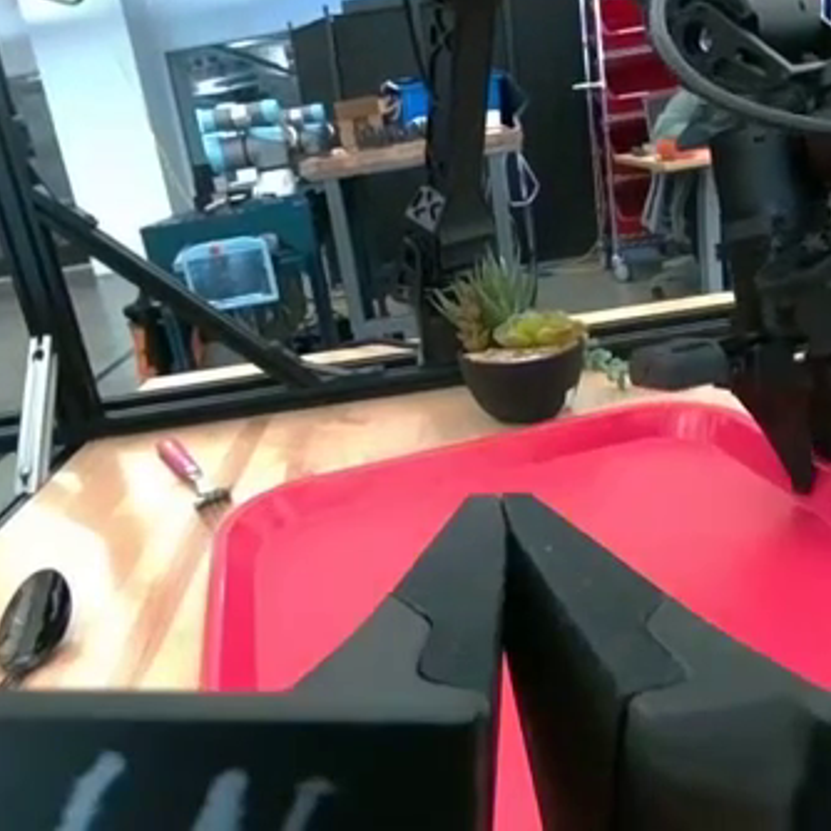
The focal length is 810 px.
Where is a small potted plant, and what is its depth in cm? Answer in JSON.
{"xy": [526, 357], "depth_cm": 59.9}
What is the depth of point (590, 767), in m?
0.066
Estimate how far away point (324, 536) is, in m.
0.507
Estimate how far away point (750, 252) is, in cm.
42.7
